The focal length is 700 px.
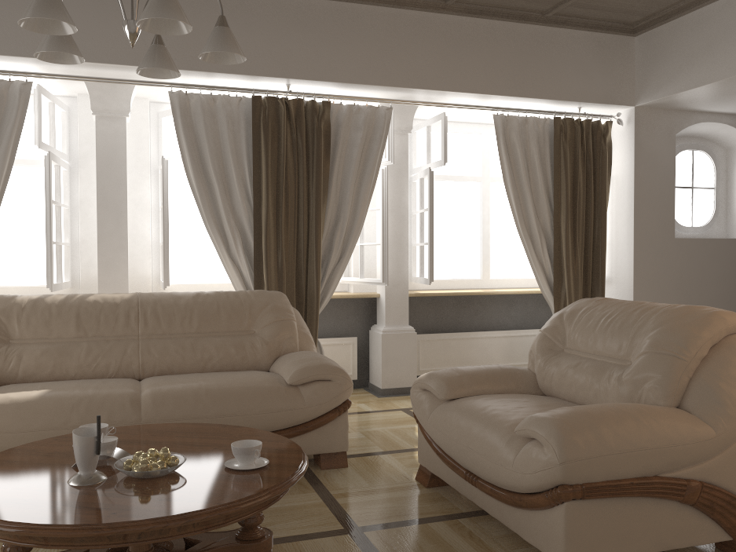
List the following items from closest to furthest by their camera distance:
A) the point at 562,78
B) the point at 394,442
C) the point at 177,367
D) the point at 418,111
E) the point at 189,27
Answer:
the point at 189,27, the point at 177,367, the point at 394,442, the point at 562,78, the point at 418,111

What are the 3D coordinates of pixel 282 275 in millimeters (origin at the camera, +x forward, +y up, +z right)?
(4765, 5, -585)

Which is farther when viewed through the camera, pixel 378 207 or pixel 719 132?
pixel 719 132

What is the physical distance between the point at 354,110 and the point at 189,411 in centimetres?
261

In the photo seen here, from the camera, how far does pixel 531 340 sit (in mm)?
6242

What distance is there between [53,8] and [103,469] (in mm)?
1469

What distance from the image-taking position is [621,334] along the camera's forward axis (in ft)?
9.53

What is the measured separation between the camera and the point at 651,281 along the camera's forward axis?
568 centimetres

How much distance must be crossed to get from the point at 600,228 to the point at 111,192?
12.3 ft

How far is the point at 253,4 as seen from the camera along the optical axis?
4.60m

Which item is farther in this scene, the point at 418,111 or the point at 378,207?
the point at 418,111

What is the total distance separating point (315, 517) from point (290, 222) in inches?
93.6

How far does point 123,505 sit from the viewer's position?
2001 millimetres

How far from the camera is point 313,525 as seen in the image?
112 inches

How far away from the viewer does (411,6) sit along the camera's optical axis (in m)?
4.90

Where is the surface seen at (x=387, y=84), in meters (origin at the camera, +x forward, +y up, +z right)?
(4.91, 1.35, 0.14)

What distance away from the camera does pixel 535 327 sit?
20.9 feet

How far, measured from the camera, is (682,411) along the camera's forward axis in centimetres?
252

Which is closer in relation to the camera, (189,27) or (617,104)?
(189,27)

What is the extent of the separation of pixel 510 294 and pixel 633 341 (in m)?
3.46

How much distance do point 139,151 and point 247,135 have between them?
1.01 metres

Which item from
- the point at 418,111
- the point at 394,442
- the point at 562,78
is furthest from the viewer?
the point at 418,111

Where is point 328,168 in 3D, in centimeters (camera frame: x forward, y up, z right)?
(491, 76, -28)
